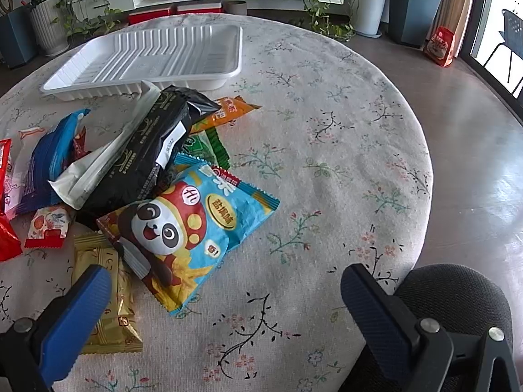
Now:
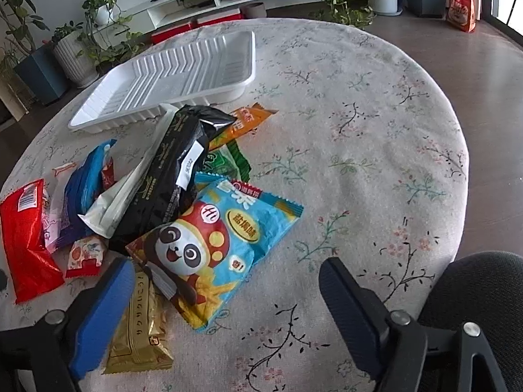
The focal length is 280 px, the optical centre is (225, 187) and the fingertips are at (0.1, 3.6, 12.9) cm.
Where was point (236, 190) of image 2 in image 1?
[217, 175]
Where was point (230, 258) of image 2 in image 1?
[206, 243]
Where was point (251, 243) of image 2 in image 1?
[227, 230]
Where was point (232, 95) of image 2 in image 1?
[213, 84]
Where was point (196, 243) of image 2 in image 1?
[175, 223]
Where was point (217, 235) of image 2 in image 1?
[195, 218]
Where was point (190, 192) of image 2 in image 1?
[167, 173]
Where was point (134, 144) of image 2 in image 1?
[107, 117]
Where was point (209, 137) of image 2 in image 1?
[192, 120]
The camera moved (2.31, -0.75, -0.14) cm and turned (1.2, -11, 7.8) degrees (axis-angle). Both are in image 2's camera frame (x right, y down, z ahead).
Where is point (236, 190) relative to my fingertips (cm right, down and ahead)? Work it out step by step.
Match in image 1: (217, 175)
Lens distortion: small
With the camera's turn undone = (217, 175) rotated by (-1.2, 11, -7.8) degrees = (270, 178)
Shift in x = 270 - 236 = 34 px
Pixels from centre = 270 - 225 = 45 px
Depth = (focal length · move right - pixels from centre · move ahead) / shift = (280 · 2.31 - 45 · (-0.14)) / 34 = (646.8 - (-6.3)) / 34 = 653.1 / 34 = 19.2 cm
Right of the camera = (x - centre x) · depth / focal length = (236 - 225) · 19.2 / 280 = 0.8 cm
Down from the camera = (y - centre y) · depth / focal length = (190 - 187) · 19.2 / 280 = 0.2 cm
From the fingertips = (right, down, depth) - fingertips = (0.8, 0.2, 19.2) - (0.1, 3.6, 12.9) = (0.7, -3.4, 6.3) cm
Would closing now pinch that exact spot? no
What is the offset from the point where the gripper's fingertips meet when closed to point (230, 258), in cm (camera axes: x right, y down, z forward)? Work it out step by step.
Match in image 1: (206, 243)
Lens distortion: small
With the camera's turn undone = (206, 243) rotated by (-1.2, 11, -7.8) degrees = (268, 248)
Shift in x = 268 - 230 = 38 px
Pixels from centre = 268 - 225 = 43 px
Depth = (focal length · move right - pixels from centre · move ahead) / shift = (280 · 2.31 - 43 · (-0.14)) / 38 = (646.8 - (-6.02)) / 38 = 652.82 / 38 = 17.2 cm
Right of the camera = (x - centre x) · depth / focal length = (230 - 225) · 17.2 / 280 = 0.3 cm
Down from the camera = (y - centre y) · depth / focal length = (258 - 187) · 17.2 / 280 = 4.4 cm
From the fingertips = (right, down, depth) - fingertips = (0.3, 4.4, 17.2) - (0.1, 3.6, 12.9) = (0.2, 0.8, 4.3) cm
Would closing now pinch that exact spot? no
